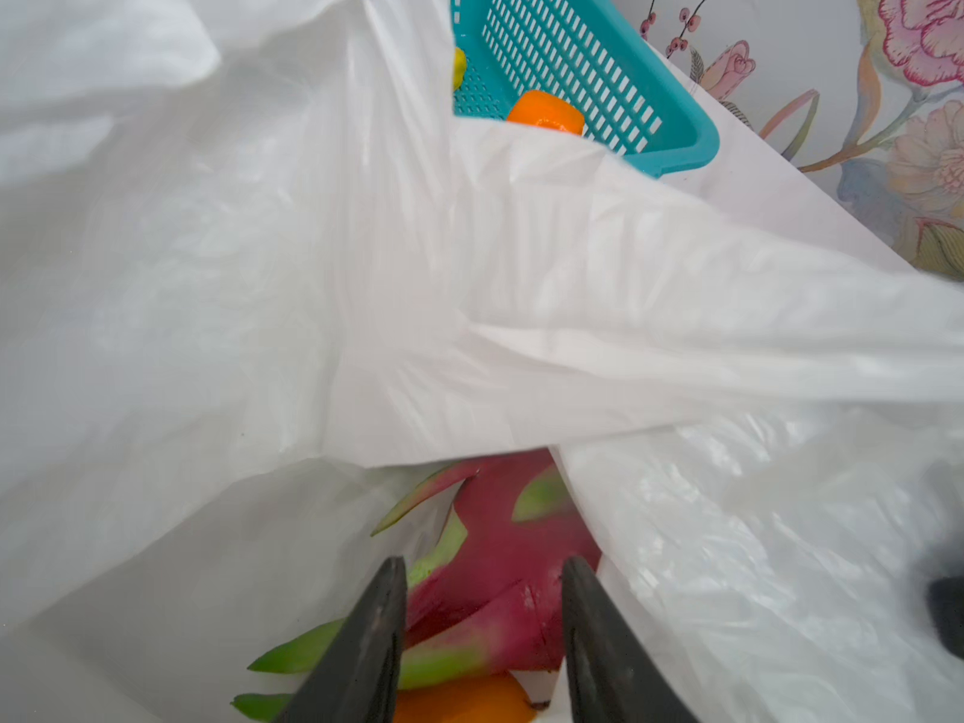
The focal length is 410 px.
<question>From the camera's view, does the orange fruit at (544, 111) add to the count of things on the gripper's right side?</question>
<answer>yes</answer>
<question>After a quarter turn clockwise of the image, which of the dragon fruit at (484, 606) or the orange fruit at (544, 111) lies closer to the right edge?</question>
<answer>the orange fruit</answer>
